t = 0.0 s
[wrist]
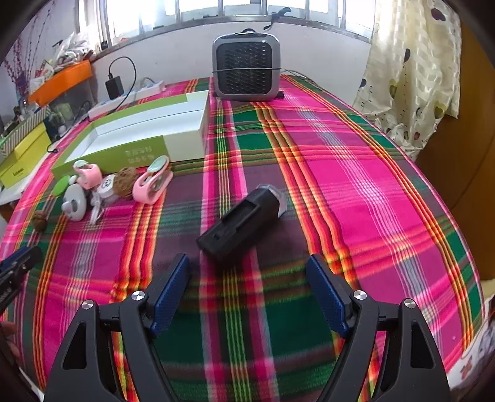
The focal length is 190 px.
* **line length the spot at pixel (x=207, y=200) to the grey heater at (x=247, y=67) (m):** 0.25
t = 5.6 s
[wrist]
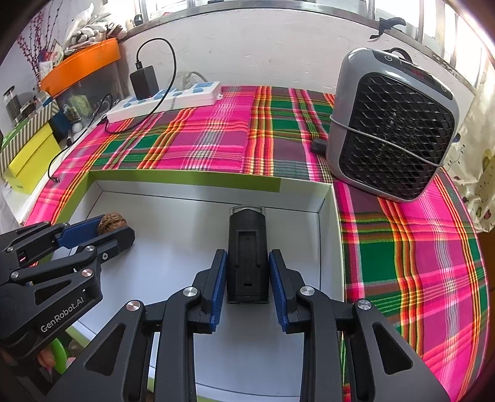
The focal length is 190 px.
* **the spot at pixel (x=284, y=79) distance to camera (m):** 0.36
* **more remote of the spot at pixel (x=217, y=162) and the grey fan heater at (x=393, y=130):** spot at pixel (x=217, y=162)
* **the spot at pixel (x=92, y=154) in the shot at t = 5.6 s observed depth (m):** 0.24
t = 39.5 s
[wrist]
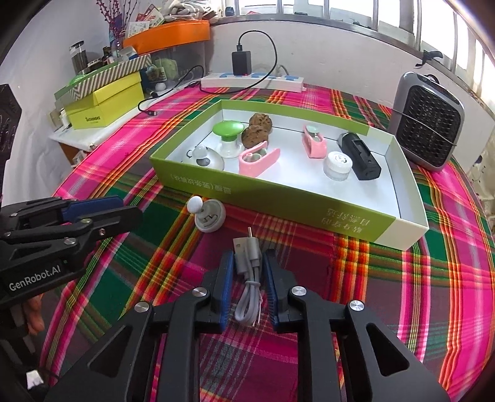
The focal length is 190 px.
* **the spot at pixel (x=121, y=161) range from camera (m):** 0.22
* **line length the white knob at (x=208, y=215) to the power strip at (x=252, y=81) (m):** 0.38
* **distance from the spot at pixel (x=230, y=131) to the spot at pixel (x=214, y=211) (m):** 0.09
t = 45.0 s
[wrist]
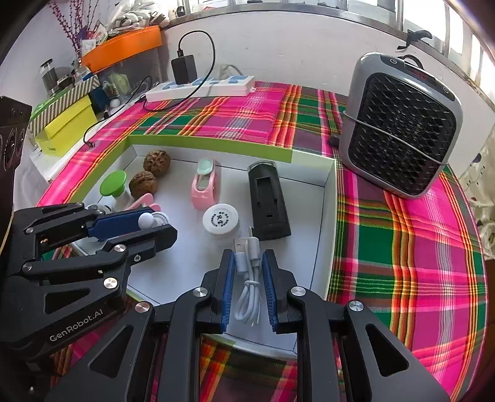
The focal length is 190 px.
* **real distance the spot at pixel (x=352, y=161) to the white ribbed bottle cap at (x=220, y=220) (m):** 0.14
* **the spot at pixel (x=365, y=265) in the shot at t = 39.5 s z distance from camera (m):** 0.12
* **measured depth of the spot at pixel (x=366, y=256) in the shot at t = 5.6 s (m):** 0.13
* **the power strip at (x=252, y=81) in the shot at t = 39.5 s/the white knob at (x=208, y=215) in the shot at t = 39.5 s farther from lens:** power strip
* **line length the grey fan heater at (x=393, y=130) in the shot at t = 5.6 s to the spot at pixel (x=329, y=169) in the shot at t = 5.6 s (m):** 0.08
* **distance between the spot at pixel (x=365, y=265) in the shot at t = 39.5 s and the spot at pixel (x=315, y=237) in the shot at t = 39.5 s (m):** 0.05
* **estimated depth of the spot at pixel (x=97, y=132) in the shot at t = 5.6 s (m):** 0.30
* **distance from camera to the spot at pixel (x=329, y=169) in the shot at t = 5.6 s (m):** 0.18
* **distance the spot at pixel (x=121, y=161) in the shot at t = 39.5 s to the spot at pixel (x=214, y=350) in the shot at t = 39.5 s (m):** 0.25
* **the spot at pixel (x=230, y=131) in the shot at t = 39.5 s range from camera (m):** 0.18
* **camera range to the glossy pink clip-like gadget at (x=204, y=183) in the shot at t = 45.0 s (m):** 0.16
